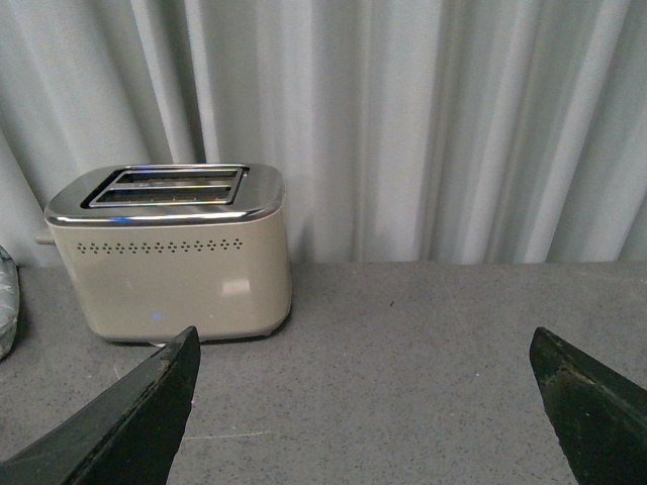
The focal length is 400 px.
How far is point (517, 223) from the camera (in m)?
0.650
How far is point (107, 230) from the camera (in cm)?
39.9
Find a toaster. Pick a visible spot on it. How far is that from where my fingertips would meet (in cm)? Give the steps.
Where the fingertips would meet: pixel (355, 337), depth ≈ 10.0 cm
Toaster: pixel (169, 248), depth ≈ 41.2 cm
Forward = object depth − fingertip depth = 41.2 − 10.0 = 31.2 cm
Right of the fingertips ≈ -16.6 cm
Down from the fingertips ≈ -2.2 cm
Straight-line distance = √(forward² + right² + down²) = √(31.2² + (-16.6)² + (-2.2)²) = 35.4 cm
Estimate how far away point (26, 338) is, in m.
0.506
